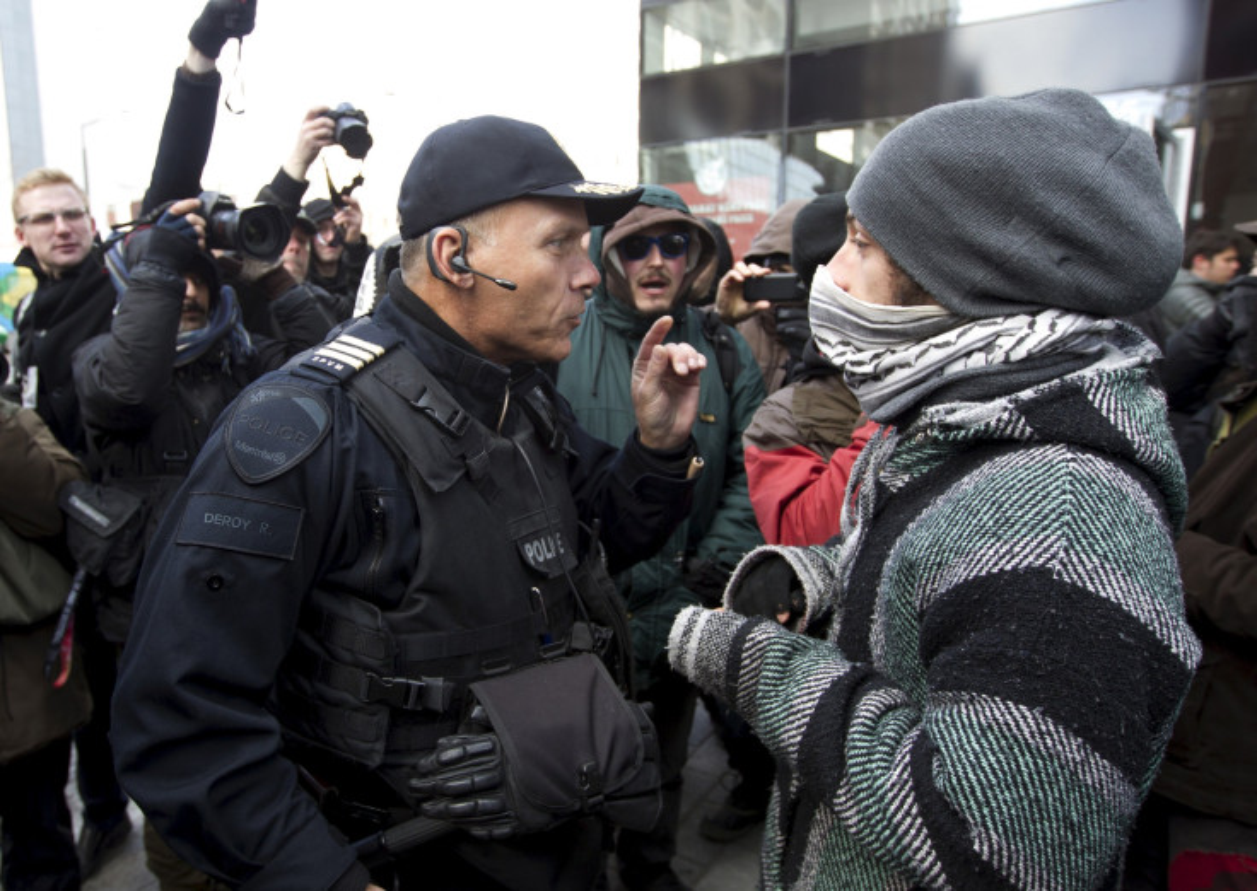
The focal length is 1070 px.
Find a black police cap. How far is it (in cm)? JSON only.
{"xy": [497, 174], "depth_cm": 121.2}
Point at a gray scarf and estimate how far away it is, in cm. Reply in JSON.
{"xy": [947, 347], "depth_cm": 93.4}
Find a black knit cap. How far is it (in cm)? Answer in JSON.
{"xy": [1022, 205], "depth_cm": 89.3}
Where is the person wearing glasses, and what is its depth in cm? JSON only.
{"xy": [721, 494], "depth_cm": 198.0}
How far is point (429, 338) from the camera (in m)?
1.222
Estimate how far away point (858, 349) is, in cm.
101.9
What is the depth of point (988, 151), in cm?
90.5
